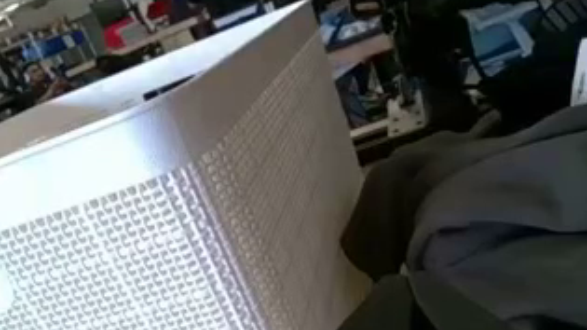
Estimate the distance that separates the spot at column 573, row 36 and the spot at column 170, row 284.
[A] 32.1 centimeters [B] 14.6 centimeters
A
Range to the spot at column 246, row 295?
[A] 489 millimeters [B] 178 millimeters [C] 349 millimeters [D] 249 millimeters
D
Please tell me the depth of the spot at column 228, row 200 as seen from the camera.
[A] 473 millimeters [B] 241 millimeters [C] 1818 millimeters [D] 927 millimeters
B
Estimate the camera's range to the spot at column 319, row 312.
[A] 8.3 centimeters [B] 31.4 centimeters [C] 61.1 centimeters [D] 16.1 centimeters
B
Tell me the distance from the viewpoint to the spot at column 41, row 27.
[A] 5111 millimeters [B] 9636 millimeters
A
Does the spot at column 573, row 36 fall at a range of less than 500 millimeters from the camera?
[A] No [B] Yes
B
